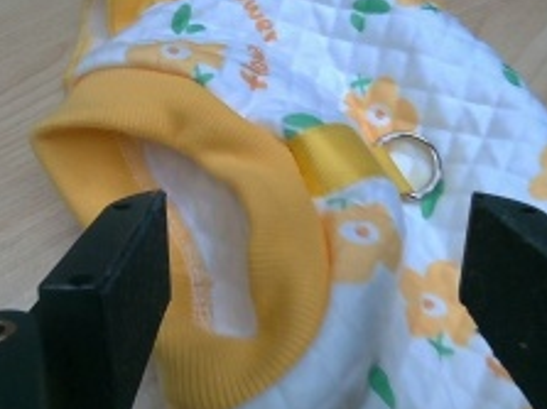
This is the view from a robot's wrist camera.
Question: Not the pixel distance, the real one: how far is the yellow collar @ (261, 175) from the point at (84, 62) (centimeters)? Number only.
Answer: 7.6

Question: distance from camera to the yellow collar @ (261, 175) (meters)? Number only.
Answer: 0.140

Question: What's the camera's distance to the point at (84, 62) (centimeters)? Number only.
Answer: 17.0

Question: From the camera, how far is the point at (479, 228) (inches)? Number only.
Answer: 3.7

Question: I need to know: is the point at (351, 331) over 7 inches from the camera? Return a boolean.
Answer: False

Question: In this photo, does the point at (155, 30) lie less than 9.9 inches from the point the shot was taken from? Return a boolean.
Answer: True

